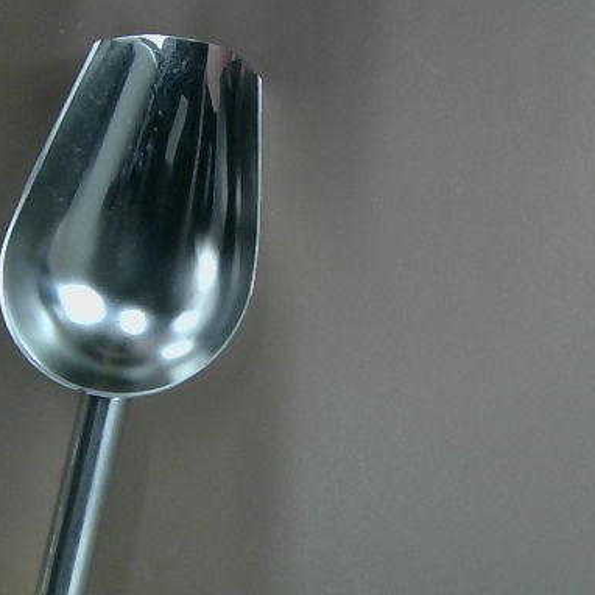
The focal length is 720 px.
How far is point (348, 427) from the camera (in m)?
0.321
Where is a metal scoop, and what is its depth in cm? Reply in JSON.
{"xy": [130, 251], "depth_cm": 28.3}
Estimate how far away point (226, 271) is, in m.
0.286
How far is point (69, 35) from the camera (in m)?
0.310
